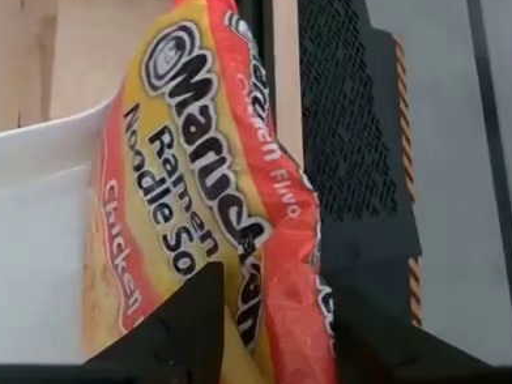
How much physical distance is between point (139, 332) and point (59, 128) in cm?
16.1

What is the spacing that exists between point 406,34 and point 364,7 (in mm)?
926

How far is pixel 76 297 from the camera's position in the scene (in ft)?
0.60

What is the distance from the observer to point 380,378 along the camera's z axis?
0.06m

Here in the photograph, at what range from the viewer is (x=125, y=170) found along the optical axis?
0.13 metres

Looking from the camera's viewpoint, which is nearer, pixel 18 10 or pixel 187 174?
pixel 187 174

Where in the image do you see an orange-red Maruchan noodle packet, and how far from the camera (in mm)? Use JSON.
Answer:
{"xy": [217, 194], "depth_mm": 102}

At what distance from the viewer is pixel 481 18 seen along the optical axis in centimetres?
168.5

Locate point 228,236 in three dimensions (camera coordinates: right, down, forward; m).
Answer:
(-0.007, 0.011, 0.100)

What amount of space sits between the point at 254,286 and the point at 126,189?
6.1 cm

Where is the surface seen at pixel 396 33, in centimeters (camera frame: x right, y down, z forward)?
(46.8, -53.3, 148.0)

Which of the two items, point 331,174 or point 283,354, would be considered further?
point 331,174

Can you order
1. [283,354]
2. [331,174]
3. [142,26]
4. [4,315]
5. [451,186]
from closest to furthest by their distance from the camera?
[283,354], [4,315], [142,26], [331,174], [451,186]

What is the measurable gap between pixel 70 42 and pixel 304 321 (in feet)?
0.65

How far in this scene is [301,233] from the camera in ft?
0.29

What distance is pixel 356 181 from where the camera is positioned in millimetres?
598

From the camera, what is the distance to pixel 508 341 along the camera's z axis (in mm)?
1369

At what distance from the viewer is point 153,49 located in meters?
0.12
